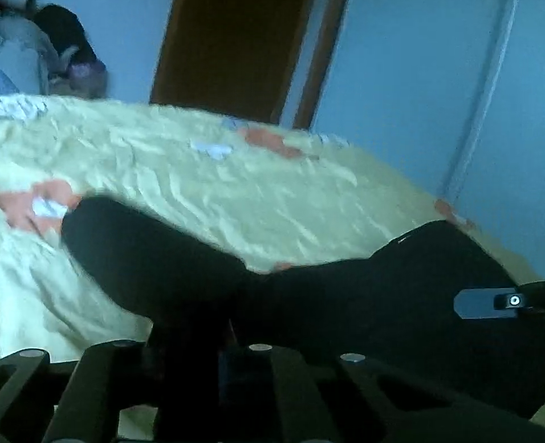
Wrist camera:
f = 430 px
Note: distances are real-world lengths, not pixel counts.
Question: How far are pixel (342, 133) and pixel (90, 407) from each other? Roughly is fine.
Answer: 1.45 m

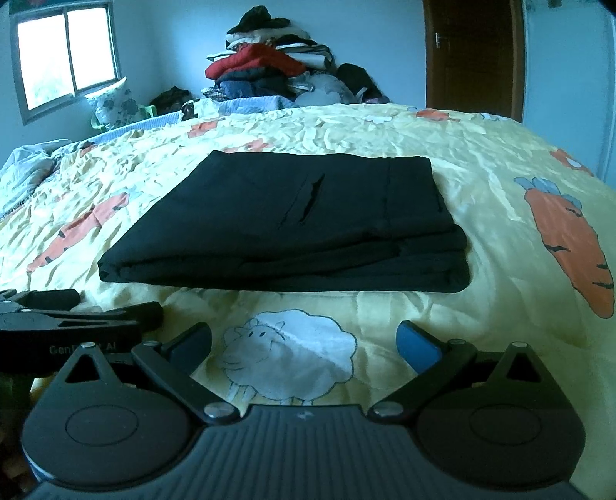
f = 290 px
Question: How far are pixel (489, 217) and pixel (141, 88) from each other? Roughly is fine.
Answer: 3.21 m

